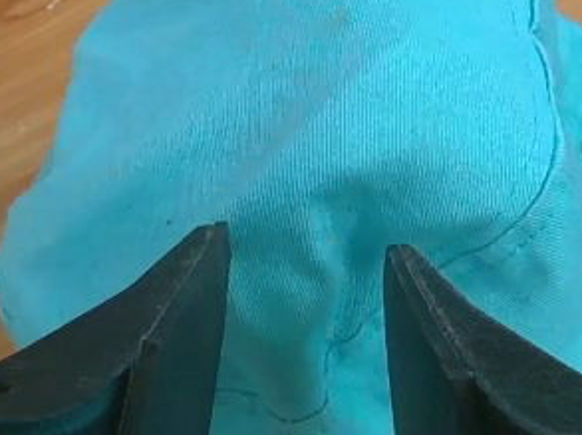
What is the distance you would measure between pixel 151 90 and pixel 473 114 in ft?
0.258

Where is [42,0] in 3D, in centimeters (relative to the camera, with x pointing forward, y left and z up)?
(41.7, 13.6, 11.8)

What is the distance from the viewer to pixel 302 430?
0.572 ft

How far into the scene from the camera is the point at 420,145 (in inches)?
6.24

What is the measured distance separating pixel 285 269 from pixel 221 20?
0.226 ft

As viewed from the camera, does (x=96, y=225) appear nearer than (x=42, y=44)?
Yes

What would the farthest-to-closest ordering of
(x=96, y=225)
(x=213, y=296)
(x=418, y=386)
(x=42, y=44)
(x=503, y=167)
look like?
(x=42, y=44)
(x=96, y=225)
(x=503, y=167)
(x=213, y=296)
(x=418, y=386)

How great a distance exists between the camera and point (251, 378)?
0.172 m

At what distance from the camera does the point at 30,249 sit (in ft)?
0.649

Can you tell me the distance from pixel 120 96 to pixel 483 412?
0.482ft

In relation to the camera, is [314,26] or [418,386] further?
[314,26]

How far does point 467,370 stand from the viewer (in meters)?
0.086

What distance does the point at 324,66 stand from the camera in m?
0.167

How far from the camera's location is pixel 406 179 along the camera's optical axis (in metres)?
0.158

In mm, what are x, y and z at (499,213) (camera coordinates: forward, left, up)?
(161, -43, 1)

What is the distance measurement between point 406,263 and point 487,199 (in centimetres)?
4.0

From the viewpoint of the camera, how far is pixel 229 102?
0.572 ft

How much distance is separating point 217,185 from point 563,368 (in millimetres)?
97

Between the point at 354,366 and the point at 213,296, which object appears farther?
the point at 354,366

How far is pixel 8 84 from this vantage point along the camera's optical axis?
391 millimetres

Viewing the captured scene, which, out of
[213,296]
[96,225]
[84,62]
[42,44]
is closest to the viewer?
[213,296]

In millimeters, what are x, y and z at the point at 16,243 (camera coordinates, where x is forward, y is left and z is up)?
(203, 71, -6)

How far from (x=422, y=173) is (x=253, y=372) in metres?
0.056
